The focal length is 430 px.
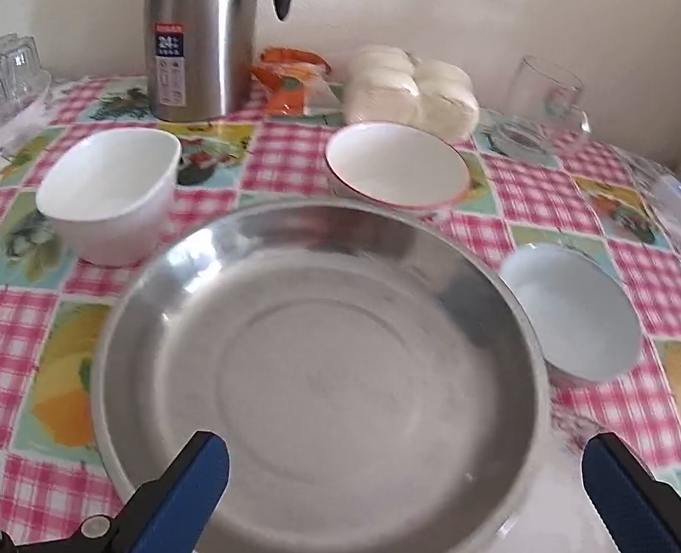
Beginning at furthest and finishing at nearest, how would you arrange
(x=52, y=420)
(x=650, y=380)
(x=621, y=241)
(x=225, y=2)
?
(x=621, y=241)
(x=225, y=2)
(x=650, y=380)
(x=52, y=420)

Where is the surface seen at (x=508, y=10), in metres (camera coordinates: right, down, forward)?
(0.214, -0.377, 0.478)

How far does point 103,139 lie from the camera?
0.31 meters

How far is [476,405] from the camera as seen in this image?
0.726 ft

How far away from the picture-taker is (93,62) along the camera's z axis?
0.52 metres

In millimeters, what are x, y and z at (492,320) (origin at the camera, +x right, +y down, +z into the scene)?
(88, 25, 236)

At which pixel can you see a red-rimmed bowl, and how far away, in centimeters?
[398, 170], 36.6 centimeters

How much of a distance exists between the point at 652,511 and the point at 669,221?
56.3 centimetres

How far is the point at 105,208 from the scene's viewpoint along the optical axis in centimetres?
33.7

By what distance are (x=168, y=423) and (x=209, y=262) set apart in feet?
0.33

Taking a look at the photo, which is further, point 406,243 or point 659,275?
point 659,275

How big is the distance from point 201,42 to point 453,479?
1.441ft

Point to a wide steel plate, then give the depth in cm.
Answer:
[321,352], 24.1 cm

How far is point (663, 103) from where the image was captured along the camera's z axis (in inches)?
20.98

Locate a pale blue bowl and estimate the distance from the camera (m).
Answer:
(573, 310), 0.282 m

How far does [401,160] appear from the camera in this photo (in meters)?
0.36

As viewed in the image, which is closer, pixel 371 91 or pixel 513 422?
pixel 513 422

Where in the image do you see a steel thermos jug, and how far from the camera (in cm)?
[209,10], 35.8 cm

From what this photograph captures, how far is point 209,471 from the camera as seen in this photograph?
3.66 inches

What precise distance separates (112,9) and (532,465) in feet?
2.33

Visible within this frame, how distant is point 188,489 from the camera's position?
83 millimetres

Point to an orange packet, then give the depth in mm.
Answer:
(293, 79), 434 mm

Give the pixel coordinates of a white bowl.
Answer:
[112,191]
